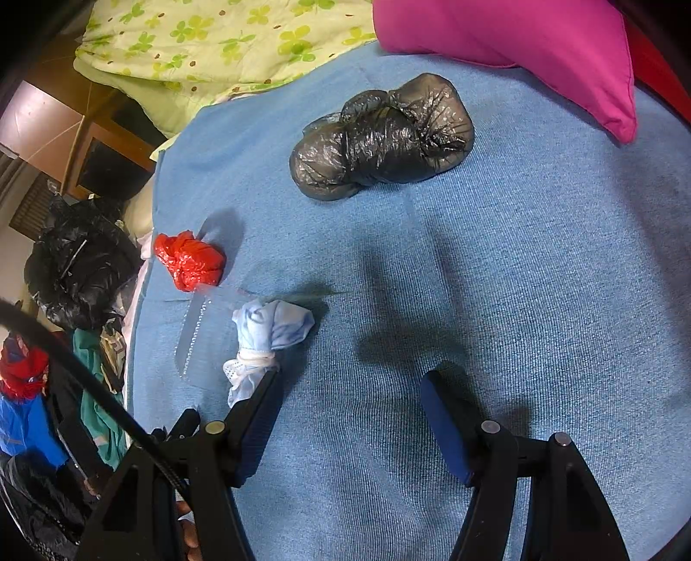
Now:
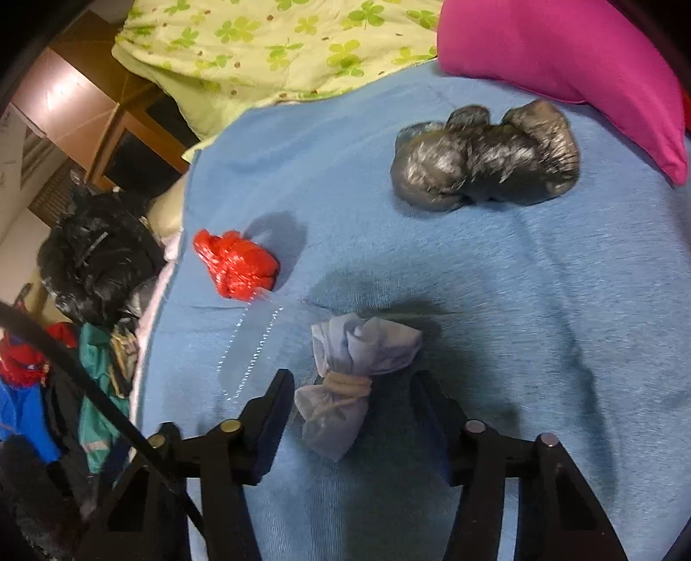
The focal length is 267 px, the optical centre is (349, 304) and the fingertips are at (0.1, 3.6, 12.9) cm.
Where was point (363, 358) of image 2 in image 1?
[261, 336]
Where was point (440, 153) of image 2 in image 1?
[320, 149]
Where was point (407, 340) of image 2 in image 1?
[297, 318]
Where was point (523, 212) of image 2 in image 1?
[413, 190]
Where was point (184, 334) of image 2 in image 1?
[157, 327]
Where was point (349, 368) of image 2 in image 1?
[252, 344]
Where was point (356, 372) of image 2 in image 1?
[257, 347]
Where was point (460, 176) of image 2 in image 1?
[341, 167]
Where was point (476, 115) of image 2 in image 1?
[369, 101]
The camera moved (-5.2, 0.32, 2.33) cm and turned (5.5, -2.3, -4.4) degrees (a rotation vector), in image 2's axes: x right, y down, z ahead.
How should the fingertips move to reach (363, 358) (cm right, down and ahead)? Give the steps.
Match in image 1: (261, 336)
Lens distortion: small
Corrected for the turn = (261, 336) rotated by (-5.5, 2.3, 4.4) degrees = (268, 355)
Parallax in x = 268 - 363 = -95 px
Pixels from centre = 268 - 349 = -81 px
Depth = (focal length * move right - pixels from centre * move ahead) / parallax = (267 * (-5.2) - (-81) * 2.33) / (-95) = (-1388.4 - (-188.73)) / (-95) = -1199.67 / (-95) = 12.6 cm
Right of the camera = (x - centre x) * depth / focal length = (363 - 349) * 12.6 / 267 = 0.7 cm
Down from the camera = (y - centre y) * depth / focal length = (358 - 304) * 12.6 / 267 = 2.5 cm
Offset = (right, down, depth) - fingertips = (0.7, 2.5, 12.6) - (0.1, 3.6, 12.9) = (0.6, -1.1, -0.3) cm
Between the fingers? maybe
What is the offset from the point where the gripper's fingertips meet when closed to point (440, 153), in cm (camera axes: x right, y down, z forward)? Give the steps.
Match in image 1: (320, 149)
Lens distortion: too large to triangulate
Depth by eye: about 11.6 cm
Right of the camera: about 4.7 cm
Down from the camera: about -7.8 cm
Offset = (right, down, depth) - fingertips = (4.7, -7.8, 11.6) - (0.1, 3.6, 12.9) = (4.6, -11.4, -1.3) cm
Between the fingers? no
